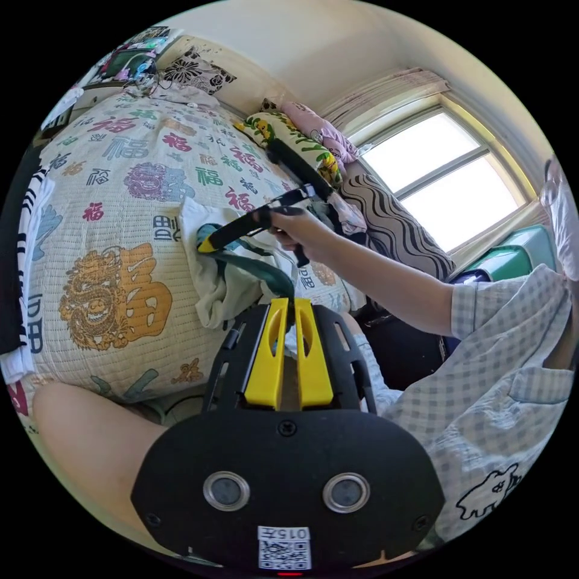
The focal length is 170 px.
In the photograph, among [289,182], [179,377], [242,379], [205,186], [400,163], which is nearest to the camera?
[242,379]

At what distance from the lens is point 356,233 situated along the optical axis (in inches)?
41.00

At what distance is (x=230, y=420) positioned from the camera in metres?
0.047

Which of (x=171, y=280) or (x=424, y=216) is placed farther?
(x=424, y=216)

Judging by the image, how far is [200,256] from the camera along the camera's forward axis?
0.318m

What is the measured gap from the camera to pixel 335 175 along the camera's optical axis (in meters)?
1.278

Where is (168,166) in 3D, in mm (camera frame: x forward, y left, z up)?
(335, 374, 384)

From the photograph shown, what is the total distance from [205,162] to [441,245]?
190.4 centimetres

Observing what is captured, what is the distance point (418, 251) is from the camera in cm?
95.4

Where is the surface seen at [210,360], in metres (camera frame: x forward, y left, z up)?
(0.277, 0.153, -0.121)

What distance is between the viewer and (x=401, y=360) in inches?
30.39

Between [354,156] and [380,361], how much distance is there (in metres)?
1.785

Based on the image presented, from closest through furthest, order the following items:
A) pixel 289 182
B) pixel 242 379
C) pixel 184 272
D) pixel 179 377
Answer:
1. pixel 242 379
2. pixel 179 377
3. pixel 184 272
4. pixel 289 182

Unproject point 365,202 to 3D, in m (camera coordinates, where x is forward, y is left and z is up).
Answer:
(1.149, -0.561, 0.726)

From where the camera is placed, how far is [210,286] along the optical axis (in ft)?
1.011

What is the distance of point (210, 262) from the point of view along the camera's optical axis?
0.320 m

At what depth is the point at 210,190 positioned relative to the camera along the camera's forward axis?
1.421 ft

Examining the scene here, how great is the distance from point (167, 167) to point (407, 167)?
2171 millimetres

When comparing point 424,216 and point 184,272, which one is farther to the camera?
point 424,216

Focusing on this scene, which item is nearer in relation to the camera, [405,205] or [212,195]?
[212,195]

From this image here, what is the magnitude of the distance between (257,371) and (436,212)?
2034 mm

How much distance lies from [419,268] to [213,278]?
1195 mm

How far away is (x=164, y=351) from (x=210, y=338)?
0.282 feet
